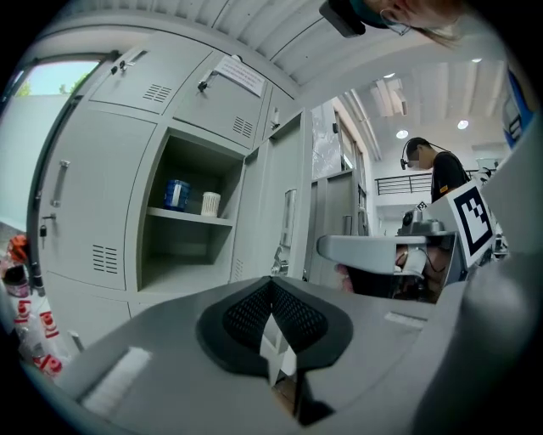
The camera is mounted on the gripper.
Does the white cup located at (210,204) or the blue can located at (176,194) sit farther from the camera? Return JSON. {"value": "white cup"}
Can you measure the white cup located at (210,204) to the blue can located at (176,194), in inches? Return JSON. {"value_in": 4.3}
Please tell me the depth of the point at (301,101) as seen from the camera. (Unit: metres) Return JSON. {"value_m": 1.238}
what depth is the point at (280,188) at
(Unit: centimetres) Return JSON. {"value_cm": 22.8}
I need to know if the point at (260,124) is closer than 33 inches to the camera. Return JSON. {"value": true}
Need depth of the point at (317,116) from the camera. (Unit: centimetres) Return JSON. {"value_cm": 162.9}
